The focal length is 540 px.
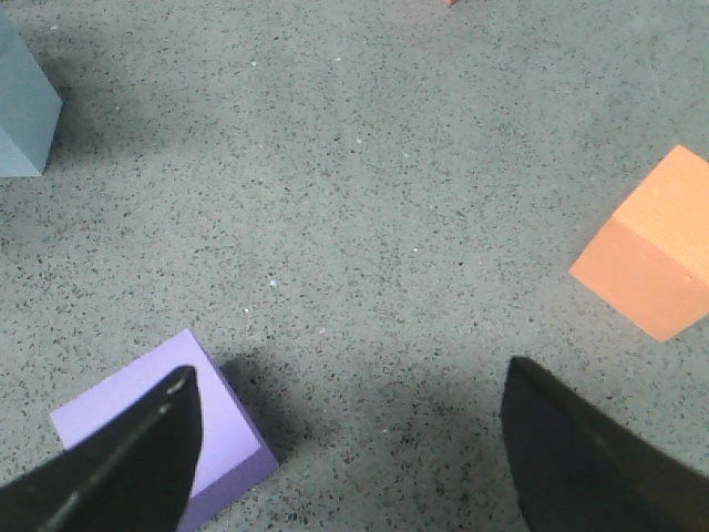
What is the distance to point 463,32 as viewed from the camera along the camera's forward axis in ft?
1.308

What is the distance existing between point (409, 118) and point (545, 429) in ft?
0.959

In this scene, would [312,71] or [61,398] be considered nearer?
[61,398]

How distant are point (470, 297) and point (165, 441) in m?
0.230

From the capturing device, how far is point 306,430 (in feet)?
0.888

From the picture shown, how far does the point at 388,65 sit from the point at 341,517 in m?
0.286

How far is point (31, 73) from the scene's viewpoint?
1.080 feet

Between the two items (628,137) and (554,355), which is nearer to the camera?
(554,355)

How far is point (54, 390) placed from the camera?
0.279 metres

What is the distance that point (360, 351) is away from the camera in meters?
0.289

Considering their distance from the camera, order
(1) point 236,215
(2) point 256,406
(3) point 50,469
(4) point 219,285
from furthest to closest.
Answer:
1. (1) point 236,215
2. (4) point 219,285
3. (2) point 256,406
4. (3) point 50,469

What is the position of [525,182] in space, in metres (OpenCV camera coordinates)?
(0.108, -0.044, 0.339)

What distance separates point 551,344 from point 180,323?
199 millimetres

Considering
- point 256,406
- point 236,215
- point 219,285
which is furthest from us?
point 236,215

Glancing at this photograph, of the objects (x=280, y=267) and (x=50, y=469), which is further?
(x=280, y=267)

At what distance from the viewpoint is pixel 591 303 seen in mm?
302

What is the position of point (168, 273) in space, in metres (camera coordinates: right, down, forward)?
(-0.103, 0.011, 0.309)

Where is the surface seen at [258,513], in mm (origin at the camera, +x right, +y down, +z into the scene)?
(-43, 120, 254)

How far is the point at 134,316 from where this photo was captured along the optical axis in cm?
29.7

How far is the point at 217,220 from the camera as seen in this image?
0.325 m

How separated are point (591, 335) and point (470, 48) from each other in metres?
0.218

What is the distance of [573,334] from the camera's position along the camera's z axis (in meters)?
0.294

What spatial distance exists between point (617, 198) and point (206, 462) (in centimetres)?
27.5
